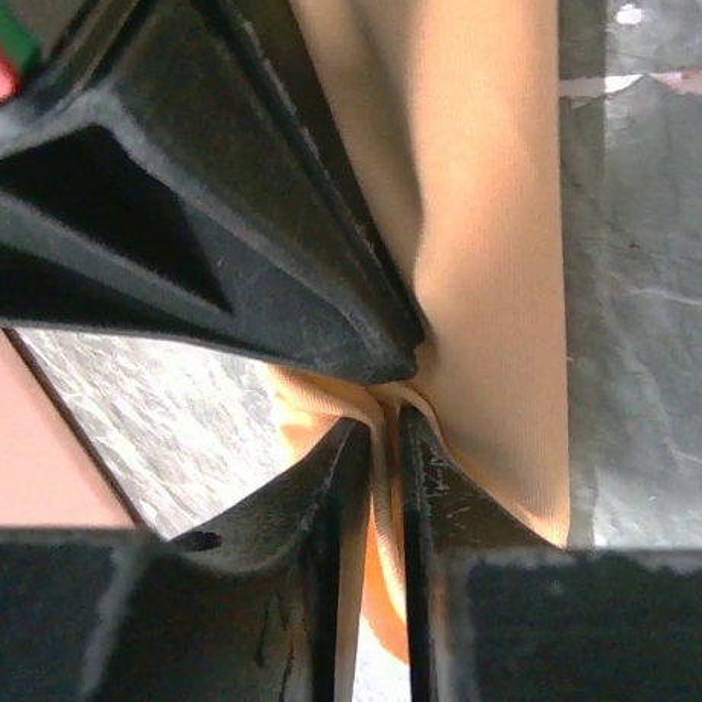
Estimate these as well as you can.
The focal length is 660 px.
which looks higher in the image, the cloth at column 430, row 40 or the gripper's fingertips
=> the cloth at column 430, row 40
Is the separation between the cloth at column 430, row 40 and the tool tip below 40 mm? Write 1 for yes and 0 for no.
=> 0
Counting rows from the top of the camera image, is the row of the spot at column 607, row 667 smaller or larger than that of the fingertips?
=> larger
